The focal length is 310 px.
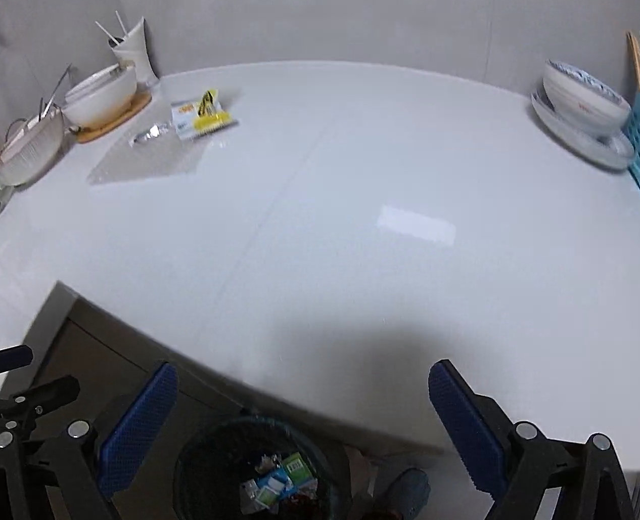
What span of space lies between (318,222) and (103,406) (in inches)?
16.46

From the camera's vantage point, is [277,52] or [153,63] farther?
[153,63]

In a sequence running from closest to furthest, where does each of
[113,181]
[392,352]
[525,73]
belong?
[392,352] → [113,181] → [525,73]

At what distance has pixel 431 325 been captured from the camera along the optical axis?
191 mm

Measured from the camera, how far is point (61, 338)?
0.277m

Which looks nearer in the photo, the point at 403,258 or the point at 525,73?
the point at 403,258

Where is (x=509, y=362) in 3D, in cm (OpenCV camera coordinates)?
(12.4, 6.5, 16.8)

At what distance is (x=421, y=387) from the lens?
167mm

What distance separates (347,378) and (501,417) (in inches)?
4.51

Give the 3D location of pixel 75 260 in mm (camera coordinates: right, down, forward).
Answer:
(-263, -4, 261)

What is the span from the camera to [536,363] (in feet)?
0.538

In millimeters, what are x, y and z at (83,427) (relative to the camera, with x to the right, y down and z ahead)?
(-63, 44, 56)

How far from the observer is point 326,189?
27.6 cm

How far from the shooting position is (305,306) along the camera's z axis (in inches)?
8.15

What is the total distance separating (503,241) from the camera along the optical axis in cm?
22.6

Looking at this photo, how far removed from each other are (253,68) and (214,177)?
377mm

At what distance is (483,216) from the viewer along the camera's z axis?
243mm

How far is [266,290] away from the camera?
0.217 metres

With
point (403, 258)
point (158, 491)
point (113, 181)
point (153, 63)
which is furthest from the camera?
point (153, 63)

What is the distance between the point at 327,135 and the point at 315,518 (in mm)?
610

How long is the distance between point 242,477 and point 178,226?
0.556m

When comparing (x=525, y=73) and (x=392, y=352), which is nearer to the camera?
(x=392, y=352)

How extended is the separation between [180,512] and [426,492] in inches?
27.20
